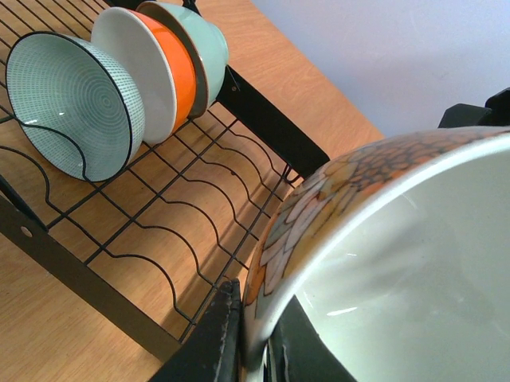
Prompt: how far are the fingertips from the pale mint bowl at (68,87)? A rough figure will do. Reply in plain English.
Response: Straight-line range from the fingertips to the pale mint bowl at (68,87): 25cm.

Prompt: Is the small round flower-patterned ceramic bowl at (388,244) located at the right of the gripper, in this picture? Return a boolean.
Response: True

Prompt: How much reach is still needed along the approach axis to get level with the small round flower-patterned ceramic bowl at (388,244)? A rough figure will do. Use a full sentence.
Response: The remaining forward travel before the fingers are even with the small round flower-patterned ceramic bowl at (388,244) is 3cm.

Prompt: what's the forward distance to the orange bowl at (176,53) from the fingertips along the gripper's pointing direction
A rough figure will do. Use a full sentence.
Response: The forward distance from the fingertips along the approach axis to the orange bowl at (176,53) is 21cm.

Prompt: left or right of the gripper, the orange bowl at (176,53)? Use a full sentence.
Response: Relative to the gripper, the orange bowl at (176,53) is on the left.

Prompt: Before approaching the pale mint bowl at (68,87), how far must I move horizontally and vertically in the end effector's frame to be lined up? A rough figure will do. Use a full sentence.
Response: To center the pale mint bowl at (68,87) on the tool axis, the gripper moves 16cm left and 4cm up.

